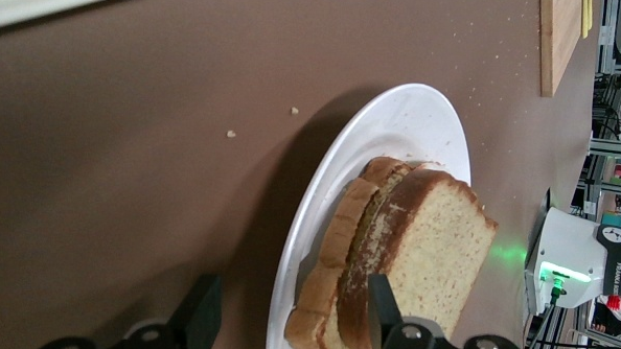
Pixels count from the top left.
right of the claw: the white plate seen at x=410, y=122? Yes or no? yes
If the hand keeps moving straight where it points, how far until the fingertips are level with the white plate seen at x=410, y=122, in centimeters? 9.7 centimeters from the fingertips.
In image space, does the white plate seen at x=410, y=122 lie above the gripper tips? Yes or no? Yes.
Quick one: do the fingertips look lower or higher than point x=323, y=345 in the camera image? In the camera image, the fingertips appear higher than point x=323, y=345.
